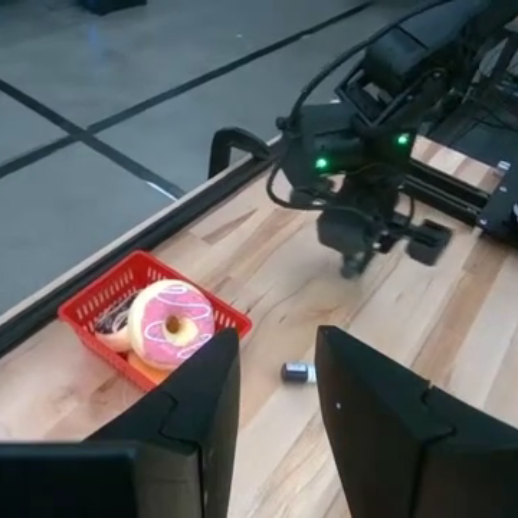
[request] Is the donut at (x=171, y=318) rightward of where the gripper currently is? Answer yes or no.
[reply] no
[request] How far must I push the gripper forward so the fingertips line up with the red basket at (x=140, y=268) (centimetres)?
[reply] That'd be 37.3cm.
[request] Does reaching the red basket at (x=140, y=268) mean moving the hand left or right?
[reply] Left, I think.
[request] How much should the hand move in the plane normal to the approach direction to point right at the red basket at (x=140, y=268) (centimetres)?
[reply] It's 11.9cm left and 12.1cm down in the gripper's frame.
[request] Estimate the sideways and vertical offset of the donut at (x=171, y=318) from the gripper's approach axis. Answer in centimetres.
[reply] To center the donut at (x=171, y=318) on the tool axis, the gripper moves 7.4cm left and 13.7cm down.
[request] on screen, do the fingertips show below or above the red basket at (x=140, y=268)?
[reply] The fingertips appear below the red basket at (x=140, y=268) in the 2D image.
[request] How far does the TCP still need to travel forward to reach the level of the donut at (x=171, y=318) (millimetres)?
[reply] 287mm.
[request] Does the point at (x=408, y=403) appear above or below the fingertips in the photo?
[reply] In the photo, the point at (x=408, y=403) is below the fingertips.
